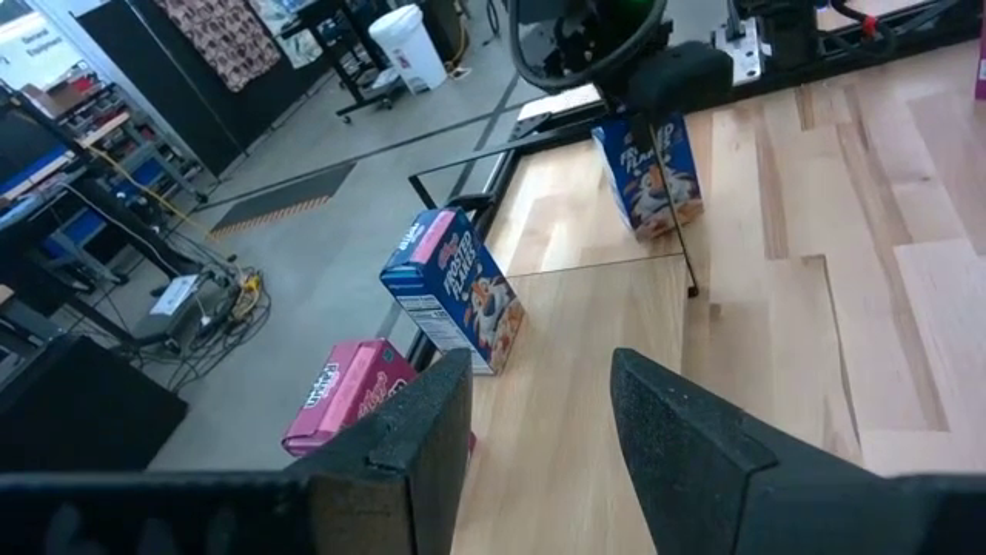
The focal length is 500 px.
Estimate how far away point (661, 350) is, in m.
0.354
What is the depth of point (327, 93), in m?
5.752
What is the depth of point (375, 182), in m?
3.376
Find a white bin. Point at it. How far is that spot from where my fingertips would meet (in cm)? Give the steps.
Where the fingertips would meet: pixel (543, 369), depth ≈ 11.0 cm
White bin: pixel (398, 31), depth ≈ 390.9 cm
Ahead = object depth - fingertip depth = 390.9 - 11.0 = 379.9 cm
Right of the fingertips ≈ -79.1 cm
Down from the fingertips ≈ -199.3 cm
Total distance = sqrt(ahead^2 + right^2 + down^2) = sqrt(379.9^2 + (-79.1)^2 + (-199.3)^2) = 436.2 cm
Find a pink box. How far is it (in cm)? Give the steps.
Location: (367, 370)
Edge pixels: (285, 431), (392, 348)
Apparent size = sqrt((392 - 285)^2 + (431 - 348)^2) = 135 px
Physical size ≈ 7.4 cm
Depth = focal length * physical size / apparent size = 500 * 7.4 / 135 = 27.4 cm
